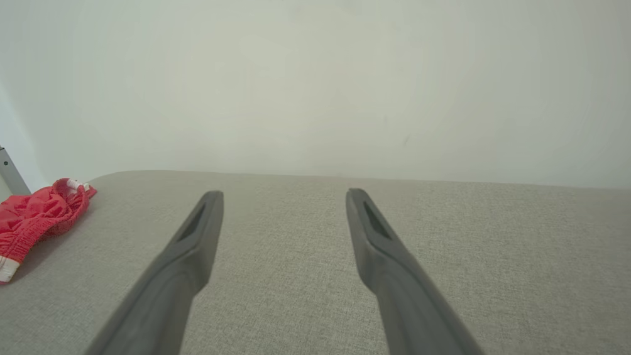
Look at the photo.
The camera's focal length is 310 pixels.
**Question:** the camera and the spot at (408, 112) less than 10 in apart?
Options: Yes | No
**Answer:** No

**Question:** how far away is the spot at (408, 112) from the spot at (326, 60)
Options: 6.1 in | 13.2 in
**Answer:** 6.1 in

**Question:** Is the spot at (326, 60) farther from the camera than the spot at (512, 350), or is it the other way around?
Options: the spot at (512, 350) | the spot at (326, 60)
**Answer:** the spot at (326, 60)

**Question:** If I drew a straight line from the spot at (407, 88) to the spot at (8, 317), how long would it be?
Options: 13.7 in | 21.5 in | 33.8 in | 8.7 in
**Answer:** 21.5 in

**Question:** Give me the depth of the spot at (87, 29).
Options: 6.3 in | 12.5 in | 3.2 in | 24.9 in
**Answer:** 24.9 in

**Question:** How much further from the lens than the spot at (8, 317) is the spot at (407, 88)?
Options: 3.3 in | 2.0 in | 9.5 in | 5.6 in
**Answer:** 9.5 in

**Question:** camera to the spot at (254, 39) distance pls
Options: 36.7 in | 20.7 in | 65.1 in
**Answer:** 20.7 in

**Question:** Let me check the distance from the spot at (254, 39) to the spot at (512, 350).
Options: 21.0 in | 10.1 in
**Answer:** 21.0 in

